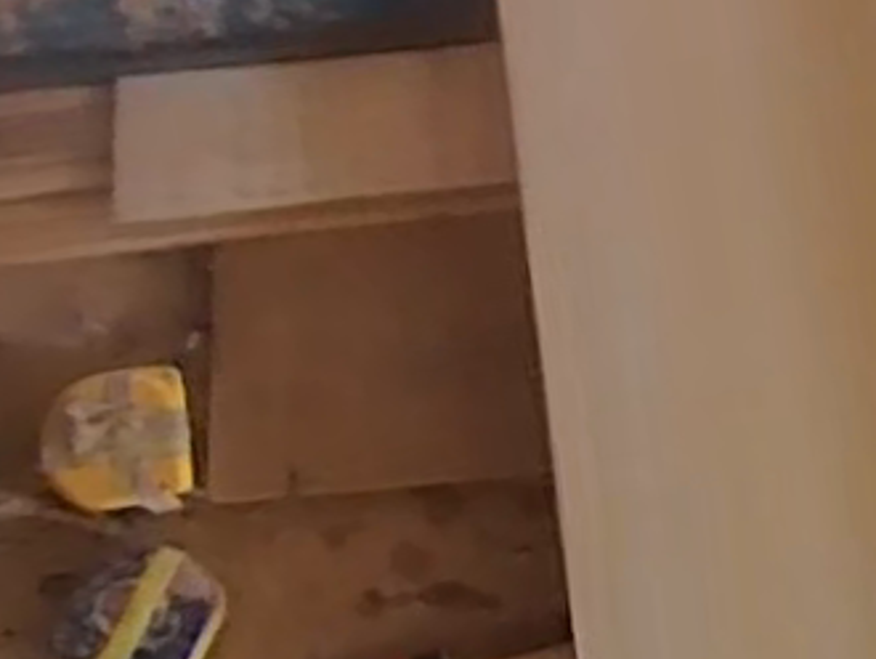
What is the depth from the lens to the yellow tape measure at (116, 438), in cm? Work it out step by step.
Edges: (39, 438), (191, 438)
Actual size across the line of sight ≈ 5.9 cm
Size in pixels = 191 - 39 = 152 px
Focal length ≈ 1650 px
Distance = focal length · actual size / size in pixels = 1650 · 5.9 / 152 = 64.0 cm
